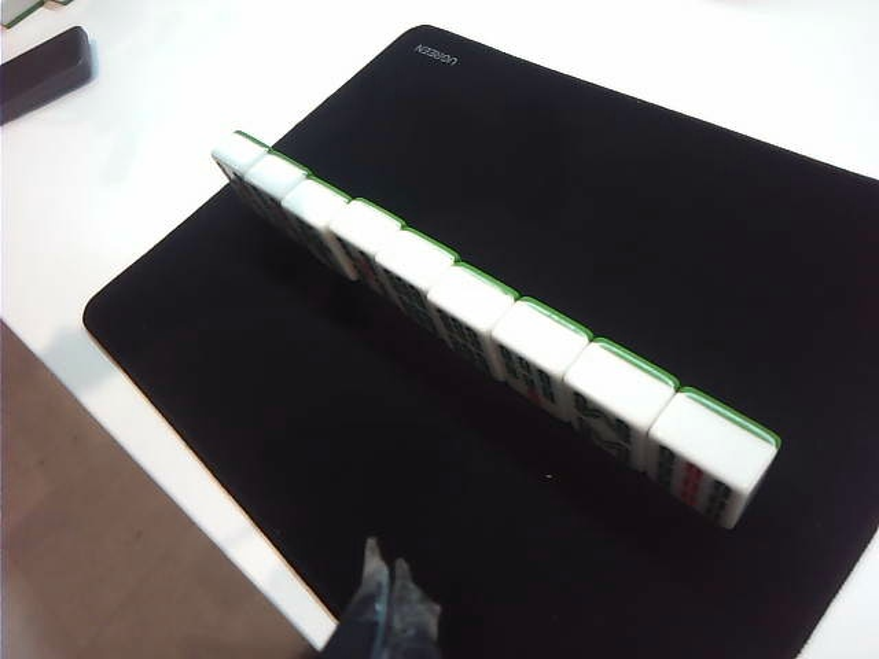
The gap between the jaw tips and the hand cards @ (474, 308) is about 15.0 centimeters.
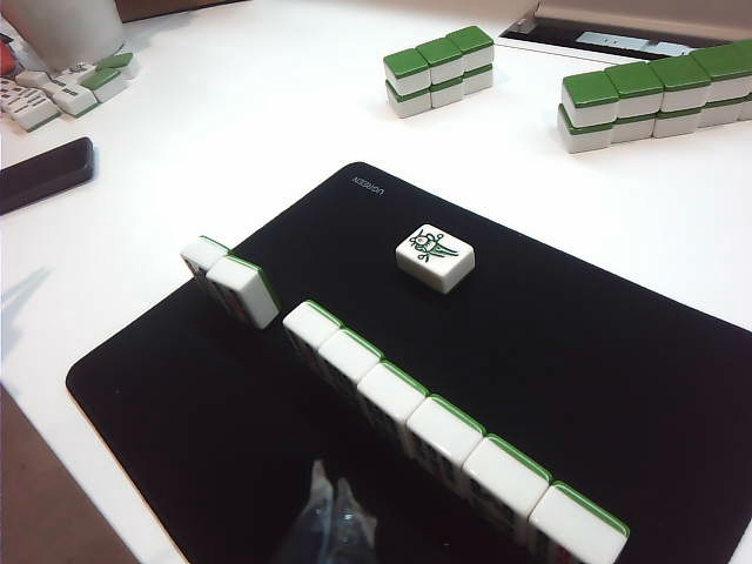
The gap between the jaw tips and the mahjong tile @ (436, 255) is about 26.2 centimeters.
